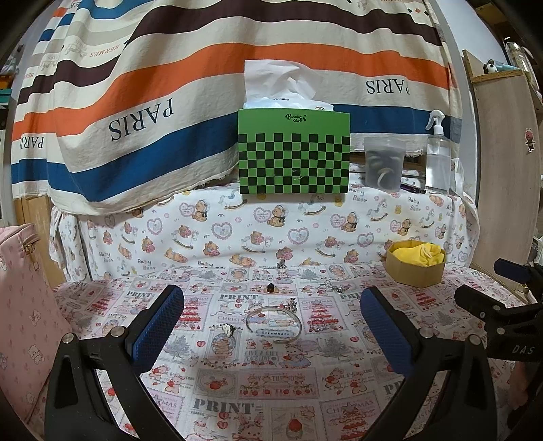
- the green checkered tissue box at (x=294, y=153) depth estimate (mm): 291
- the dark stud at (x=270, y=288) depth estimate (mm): 297
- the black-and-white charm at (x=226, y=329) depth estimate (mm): 216
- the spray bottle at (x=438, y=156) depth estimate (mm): 356
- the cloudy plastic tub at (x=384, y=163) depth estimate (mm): 341
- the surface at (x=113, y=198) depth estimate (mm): 288
